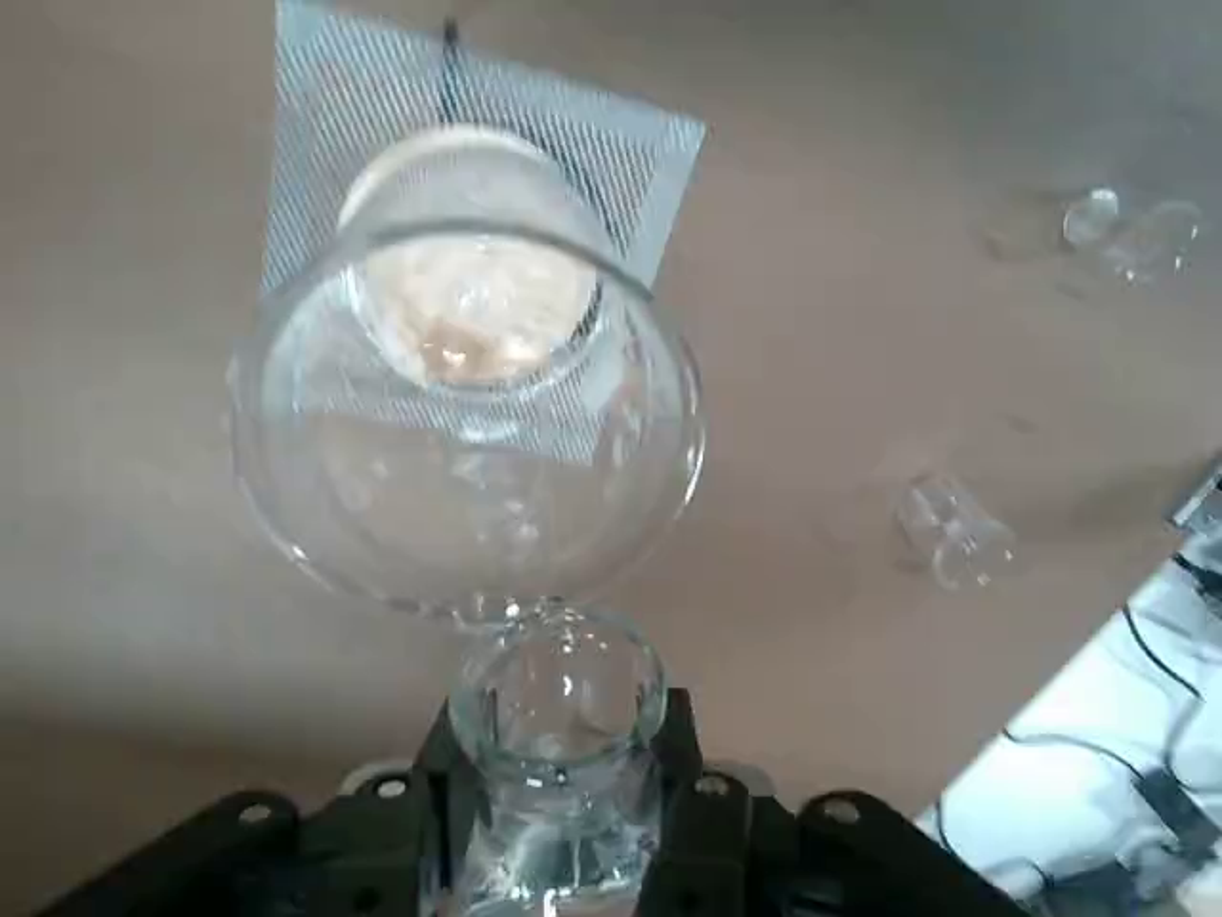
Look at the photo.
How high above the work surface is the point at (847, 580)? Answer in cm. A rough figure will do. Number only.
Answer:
0
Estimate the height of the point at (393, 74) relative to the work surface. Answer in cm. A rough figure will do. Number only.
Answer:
14
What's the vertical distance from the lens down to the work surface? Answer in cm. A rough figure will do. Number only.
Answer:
37
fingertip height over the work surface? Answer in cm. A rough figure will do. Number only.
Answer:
27
